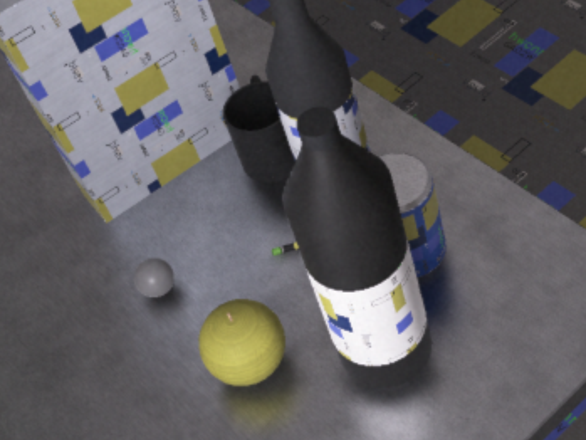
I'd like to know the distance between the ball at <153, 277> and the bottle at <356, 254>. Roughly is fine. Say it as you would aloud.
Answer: three hundred fifteen millimetres
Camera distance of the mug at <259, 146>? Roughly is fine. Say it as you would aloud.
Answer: one thousand one hundred eighty-seven millimetres
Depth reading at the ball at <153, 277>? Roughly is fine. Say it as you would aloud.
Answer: one thousand one hundred forty-one millimetres
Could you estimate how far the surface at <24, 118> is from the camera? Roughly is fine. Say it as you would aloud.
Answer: one thousand three hundred eighty-five millimetres
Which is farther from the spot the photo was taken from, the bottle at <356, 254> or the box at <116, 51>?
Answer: the box
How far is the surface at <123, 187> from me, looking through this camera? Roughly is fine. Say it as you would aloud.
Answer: one thousand two hundred thirty-one millimetres
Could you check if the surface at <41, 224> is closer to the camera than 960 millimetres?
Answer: no
